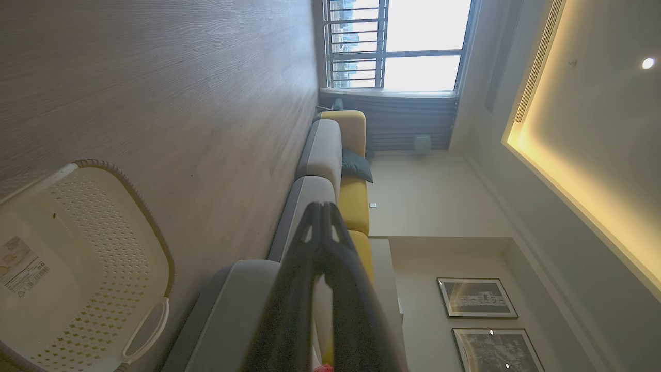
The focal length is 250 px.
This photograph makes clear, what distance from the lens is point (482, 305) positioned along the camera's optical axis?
2.522m

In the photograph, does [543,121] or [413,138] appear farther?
[413,138]

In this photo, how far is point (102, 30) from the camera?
1.617 feet

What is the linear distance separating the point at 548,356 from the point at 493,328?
1.540 feet

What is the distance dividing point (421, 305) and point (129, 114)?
2807 mm

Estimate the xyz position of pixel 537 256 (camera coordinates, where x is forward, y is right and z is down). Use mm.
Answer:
(2518, 2166, 807)

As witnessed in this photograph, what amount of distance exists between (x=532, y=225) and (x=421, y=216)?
4.112 ft

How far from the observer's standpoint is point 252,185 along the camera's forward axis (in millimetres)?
1264

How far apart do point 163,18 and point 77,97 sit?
357mm

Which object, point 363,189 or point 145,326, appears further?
point 363,189

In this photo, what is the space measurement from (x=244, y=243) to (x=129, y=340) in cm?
76.4

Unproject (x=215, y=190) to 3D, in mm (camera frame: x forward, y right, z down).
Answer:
(923, -414, 44)

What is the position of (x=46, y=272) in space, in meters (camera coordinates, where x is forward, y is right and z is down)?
(0.383, -0.455, 0.152)

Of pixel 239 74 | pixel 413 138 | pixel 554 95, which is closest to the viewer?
pixel 239 74

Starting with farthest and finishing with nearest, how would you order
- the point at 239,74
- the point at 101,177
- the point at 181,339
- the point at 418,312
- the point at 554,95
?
the point at 554,95, the point at 418,312, the point at 239,74, the point at 181,339, the point at 101,177

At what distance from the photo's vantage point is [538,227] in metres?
2.714

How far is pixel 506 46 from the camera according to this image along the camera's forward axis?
3.229 meters

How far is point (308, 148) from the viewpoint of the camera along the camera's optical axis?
240.4cm

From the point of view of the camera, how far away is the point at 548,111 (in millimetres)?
2950

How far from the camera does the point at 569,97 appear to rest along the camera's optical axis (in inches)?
104.76

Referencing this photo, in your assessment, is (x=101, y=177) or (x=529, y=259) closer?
(x=101, y=177)

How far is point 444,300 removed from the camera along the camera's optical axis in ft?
8.393

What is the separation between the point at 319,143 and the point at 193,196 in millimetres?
1756
